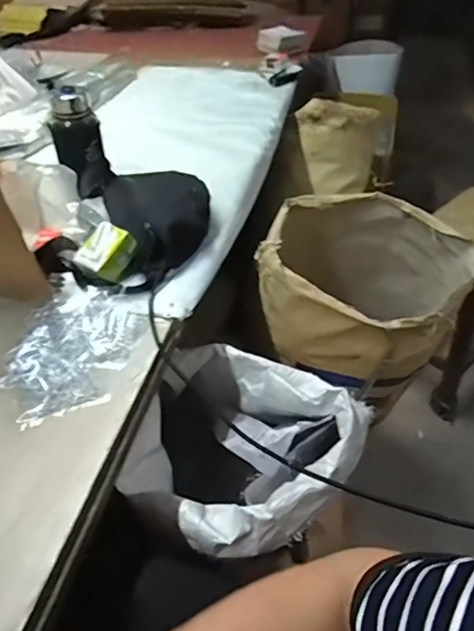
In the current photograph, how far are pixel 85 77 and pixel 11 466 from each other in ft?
3.90

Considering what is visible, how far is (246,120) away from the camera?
1.22 metres

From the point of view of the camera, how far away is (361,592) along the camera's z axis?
0.34 meters

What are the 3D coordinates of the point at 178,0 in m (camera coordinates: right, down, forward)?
(-0.228, -1.235, 1.945)

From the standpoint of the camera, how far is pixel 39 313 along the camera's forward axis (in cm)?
63.2

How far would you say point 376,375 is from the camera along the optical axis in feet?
2.78

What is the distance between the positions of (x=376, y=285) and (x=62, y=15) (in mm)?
1669

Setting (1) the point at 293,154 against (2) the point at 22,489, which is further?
(1) the point at 293,154

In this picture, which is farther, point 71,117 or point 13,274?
point 71,117

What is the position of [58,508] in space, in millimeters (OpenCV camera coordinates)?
(-162, 176, 456)

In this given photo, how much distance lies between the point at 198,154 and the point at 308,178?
1.487 feet

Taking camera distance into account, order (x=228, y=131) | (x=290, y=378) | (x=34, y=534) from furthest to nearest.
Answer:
1. (x=228, y=131)
2. (x=290, y=378)
3. (x=34, y=534)

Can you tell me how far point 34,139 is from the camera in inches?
42.12

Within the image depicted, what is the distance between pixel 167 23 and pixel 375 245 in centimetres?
153.2

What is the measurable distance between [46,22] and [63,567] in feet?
6.78

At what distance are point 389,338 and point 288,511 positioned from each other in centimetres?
34.1

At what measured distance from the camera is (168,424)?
81.6 centimetres

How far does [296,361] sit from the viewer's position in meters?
0.89

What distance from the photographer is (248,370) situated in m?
0.71

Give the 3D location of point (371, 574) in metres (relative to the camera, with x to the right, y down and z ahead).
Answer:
(0.092, 0.177, 0.341)

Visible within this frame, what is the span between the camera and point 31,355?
22.85 inches

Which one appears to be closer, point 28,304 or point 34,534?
point 34,534

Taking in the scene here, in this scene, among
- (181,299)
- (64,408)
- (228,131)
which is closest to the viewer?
(64,408)
